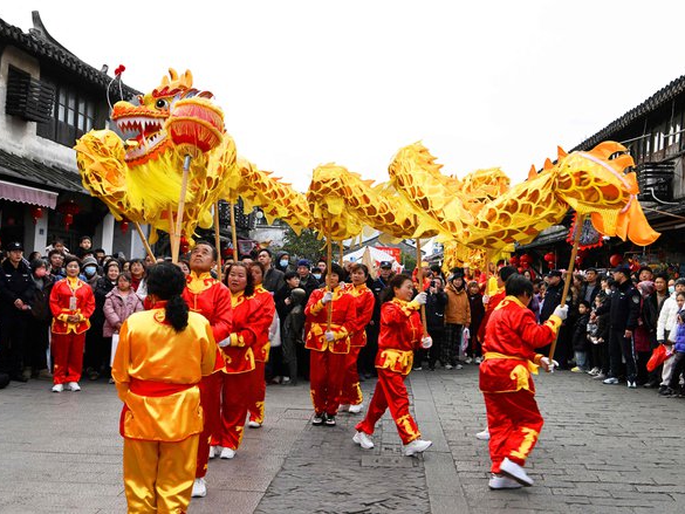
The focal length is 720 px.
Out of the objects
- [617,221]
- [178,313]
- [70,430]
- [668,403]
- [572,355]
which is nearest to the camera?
[178,313]

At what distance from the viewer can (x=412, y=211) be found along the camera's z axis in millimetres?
6671

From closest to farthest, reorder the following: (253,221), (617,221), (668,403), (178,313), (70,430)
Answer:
(178,313)
(617,221)
(70,430)
(668,403)
(253,221)

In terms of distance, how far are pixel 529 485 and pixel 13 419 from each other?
502cm

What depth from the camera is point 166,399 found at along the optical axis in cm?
391

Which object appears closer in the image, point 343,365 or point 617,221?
point 617,221

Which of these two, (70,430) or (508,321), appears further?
(70,430)

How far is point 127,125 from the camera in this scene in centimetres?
752

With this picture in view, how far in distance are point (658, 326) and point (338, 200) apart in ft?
18.0

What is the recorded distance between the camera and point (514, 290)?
577cm

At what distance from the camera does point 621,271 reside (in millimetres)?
11098

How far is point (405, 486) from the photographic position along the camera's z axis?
5.43 meters

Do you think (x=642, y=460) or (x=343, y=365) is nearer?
(x=642, y=460)

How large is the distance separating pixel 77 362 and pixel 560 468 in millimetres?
6108

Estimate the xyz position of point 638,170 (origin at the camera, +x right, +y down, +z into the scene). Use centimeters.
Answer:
(626, -183, 1519)

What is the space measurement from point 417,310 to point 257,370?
1.60 m

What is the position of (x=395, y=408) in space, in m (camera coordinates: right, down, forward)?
(0.44, 1.27, 6.10)

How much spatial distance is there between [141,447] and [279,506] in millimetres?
1324

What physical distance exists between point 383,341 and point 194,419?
2581mm

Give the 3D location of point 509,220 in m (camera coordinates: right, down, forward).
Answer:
(1.39, -0.30, 5.97)

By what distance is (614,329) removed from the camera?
11.1 metres

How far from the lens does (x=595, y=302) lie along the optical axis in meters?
12.5

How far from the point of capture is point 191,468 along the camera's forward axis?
400 centimetres
